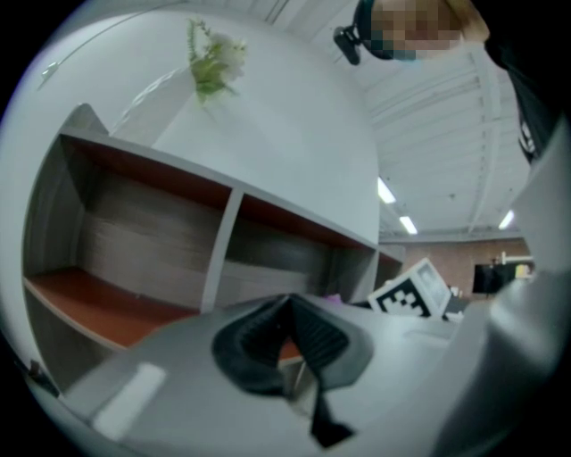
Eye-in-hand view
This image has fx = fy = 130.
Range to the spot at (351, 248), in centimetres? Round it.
Around 33cm.

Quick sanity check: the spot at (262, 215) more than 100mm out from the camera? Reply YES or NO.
YES.

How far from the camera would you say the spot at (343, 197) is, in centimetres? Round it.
Around 45cm.

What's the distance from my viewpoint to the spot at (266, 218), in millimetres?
Around 228mm.

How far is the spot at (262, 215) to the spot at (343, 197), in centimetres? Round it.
Around 35cm.

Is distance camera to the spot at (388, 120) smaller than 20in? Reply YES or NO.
NO.

